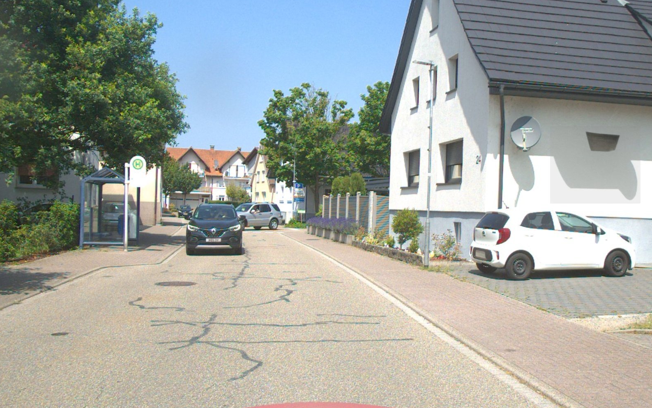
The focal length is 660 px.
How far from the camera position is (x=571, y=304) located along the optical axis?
10.3m

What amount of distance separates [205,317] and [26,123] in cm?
1475

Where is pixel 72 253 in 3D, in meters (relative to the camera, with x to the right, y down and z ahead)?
(-7.31, 1.38, 19.20)

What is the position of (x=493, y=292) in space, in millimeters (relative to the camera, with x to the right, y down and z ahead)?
(3023, 1512, 11920)

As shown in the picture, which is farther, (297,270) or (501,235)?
(297,270)

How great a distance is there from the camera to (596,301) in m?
10.9

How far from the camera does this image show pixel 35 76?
21.5 m

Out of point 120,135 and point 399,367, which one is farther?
point 120,135

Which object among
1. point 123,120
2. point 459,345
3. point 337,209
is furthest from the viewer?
point 337,209

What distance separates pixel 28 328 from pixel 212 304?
110 inches

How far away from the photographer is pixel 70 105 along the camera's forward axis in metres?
22.0

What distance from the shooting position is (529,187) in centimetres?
1735

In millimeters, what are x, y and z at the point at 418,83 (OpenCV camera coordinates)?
(3272, -4051, 23466)

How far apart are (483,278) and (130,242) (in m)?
16.4

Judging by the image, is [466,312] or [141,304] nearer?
[466,312]

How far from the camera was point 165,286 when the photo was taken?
41.1 ft

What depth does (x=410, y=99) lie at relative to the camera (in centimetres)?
2370

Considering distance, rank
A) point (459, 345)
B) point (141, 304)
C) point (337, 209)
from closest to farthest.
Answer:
point (459, 345), point (141, 304), point (337, 209)

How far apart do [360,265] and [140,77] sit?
46.1 ft

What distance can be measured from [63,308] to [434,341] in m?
5.62

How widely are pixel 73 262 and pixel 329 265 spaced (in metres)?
6.42

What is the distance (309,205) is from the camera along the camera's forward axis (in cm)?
5919

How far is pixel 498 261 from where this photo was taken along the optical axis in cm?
1420
